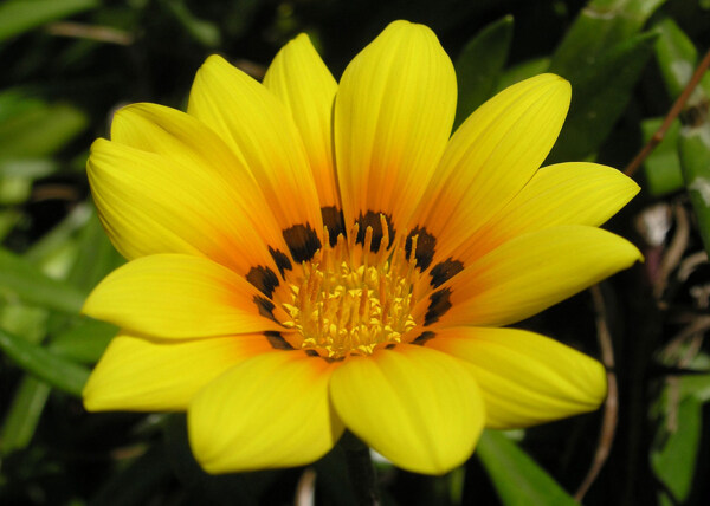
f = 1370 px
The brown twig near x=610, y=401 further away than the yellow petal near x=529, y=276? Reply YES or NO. YES.
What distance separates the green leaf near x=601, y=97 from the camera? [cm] Around 21.8cm.
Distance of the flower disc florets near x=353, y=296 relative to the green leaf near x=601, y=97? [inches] I get 2.0in.
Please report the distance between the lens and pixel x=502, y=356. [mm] 171mm, roughly.
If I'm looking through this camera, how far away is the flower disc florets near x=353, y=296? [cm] The camera is 20.9cm from the flower disc florets near x=353, y=296.
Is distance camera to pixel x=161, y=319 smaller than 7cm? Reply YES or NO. NO.
